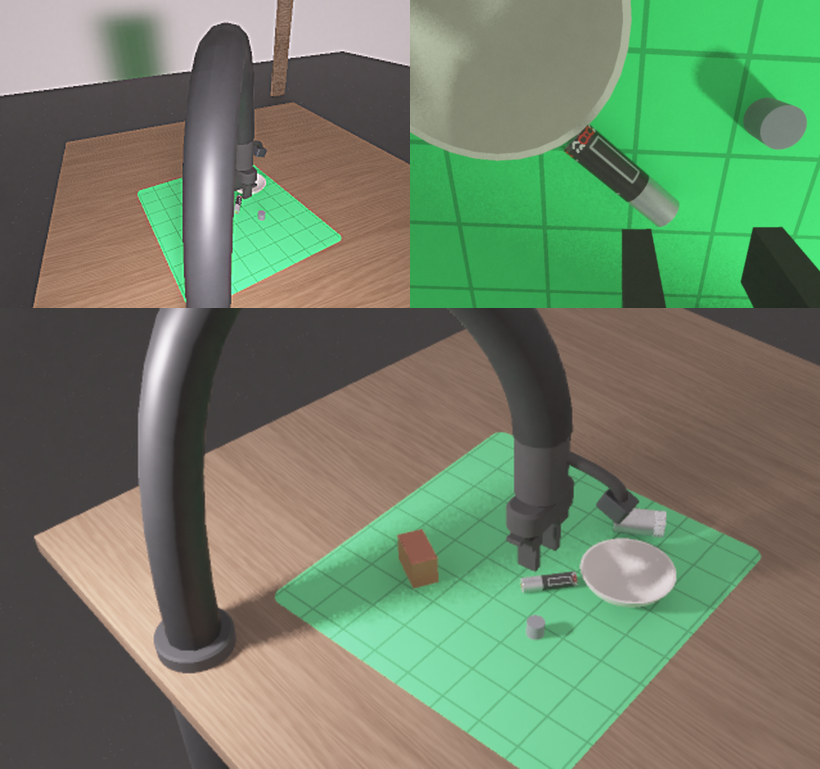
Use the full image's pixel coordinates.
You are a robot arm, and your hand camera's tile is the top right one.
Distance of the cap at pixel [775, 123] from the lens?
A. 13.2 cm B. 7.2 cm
A.

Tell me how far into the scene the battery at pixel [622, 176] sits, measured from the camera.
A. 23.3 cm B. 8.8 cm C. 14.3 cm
C.

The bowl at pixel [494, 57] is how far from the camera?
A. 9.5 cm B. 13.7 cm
B.

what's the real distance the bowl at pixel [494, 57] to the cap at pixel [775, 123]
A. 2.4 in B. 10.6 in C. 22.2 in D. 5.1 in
D.

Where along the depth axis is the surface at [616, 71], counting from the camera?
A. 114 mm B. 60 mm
A.

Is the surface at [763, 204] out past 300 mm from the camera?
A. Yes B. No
B.

